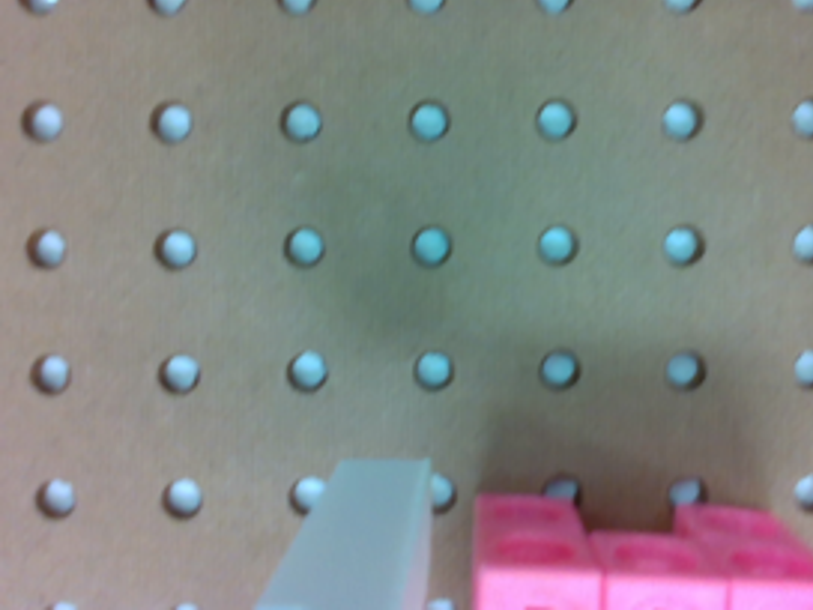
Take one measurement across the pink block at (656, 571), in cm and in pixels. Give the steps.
Physical size: about 1.7 cm
Endpoints: (605, 571), (715, 571)
Apparent size = 715 - 605 = 110 px
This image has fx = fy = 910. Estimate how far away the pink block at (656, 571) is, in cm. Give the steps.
Depth = focal length * physical size / apparent size = 910 * 1.7 / 110 = 14.1 cm
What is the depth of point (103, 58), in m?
0.168
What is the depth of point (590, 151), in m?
0.169
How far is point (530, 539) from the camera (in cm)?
14.8
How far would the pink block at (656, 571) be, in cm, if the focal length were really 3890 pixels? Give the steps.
Depth = focal length * physical size / apparent size = 3890 * 1.7 / 110 = 60.1 cm
